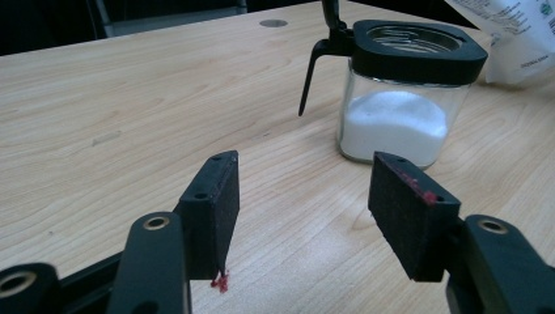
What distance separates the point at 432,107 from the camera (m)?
0.172 m
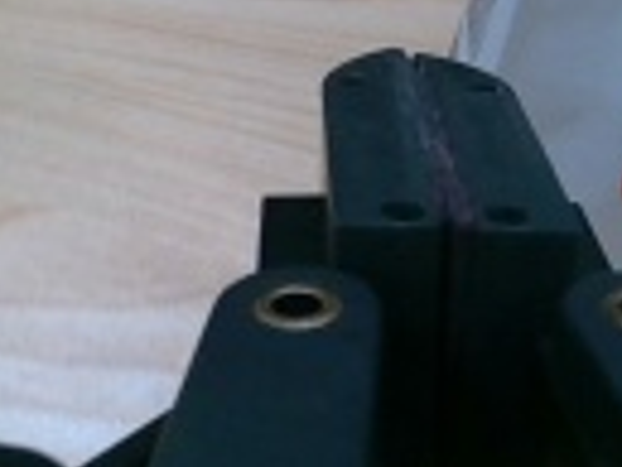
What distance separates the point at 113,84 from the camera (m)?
0.252 m
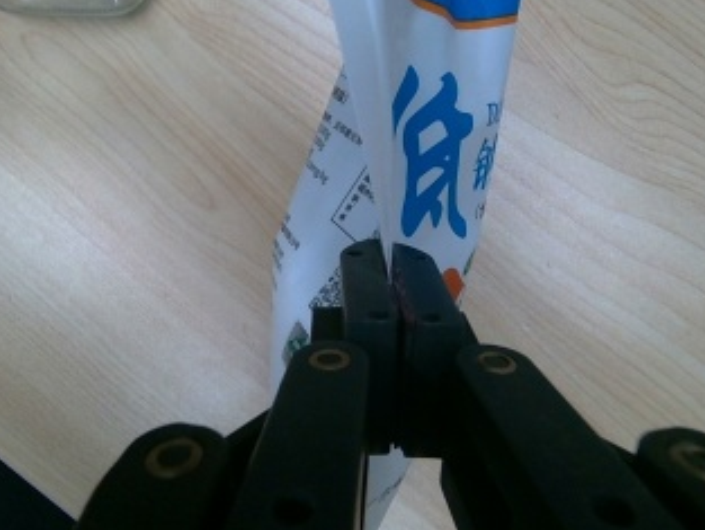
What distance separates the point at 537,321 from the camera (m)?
0.208 m
